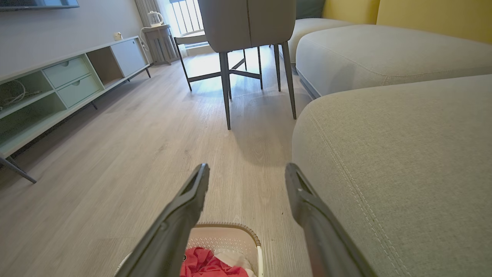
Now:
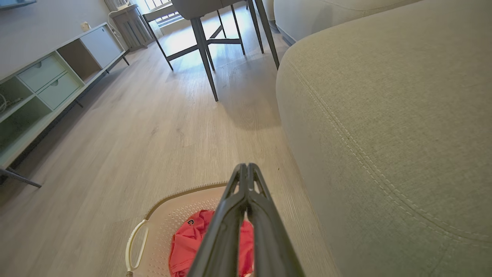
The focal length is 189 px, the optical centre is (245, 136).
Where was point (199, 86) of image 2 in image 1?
[214, 111]
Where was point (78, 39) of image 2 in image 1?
[109, 47]
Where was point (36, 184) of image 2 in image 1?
[31, 179]
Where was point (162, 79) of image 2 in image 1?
[179, 97]
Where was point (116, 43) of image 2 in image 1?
[142, 56]
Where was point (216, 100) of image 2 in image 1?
[229, 128]
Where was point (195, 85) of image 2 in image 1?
[211, 109]
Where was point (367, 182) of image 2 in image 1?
[390, 275]
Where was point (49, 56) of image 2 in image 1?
[77, 57]
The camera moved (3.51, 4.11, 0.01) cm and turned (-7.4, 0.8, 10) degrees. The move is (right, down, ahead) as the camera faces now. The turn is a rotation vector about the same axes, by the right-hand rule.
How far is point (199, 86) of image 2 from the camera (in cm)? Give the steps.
Match in image 1: (214, 111)
Lens distortion: small
Without the rotation = (214, 111) rotated by (7.4, -0.8, -10) degrees = (204, 92)
Shift in y = 92 - 86 = 6 px, too small to triangulate
Depth ≈ 131.0 cm
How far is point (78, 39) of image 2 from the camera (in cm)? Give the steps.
Match in image 1: (109, 47)
Lens distortion: too large to triangulate
Depth ≈ 174.3 cm
